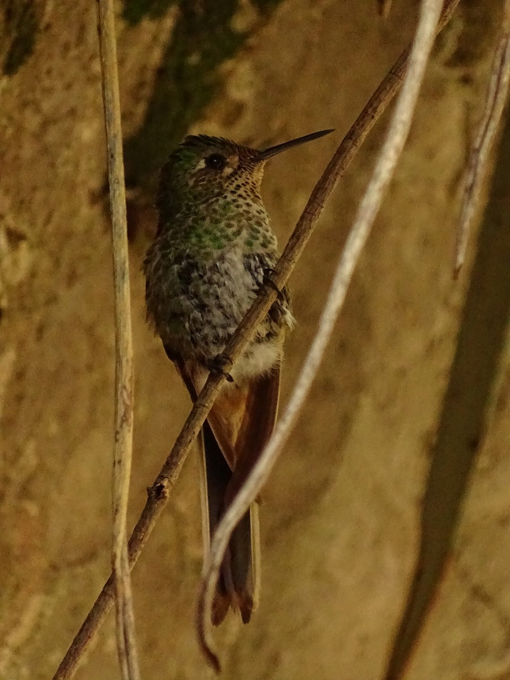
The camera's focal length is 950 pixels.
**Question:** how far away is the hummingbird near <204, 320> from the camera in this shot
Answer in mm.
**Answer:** 224 mm

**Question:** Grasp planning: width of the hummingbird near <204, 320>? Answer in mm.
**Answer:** 32 mm

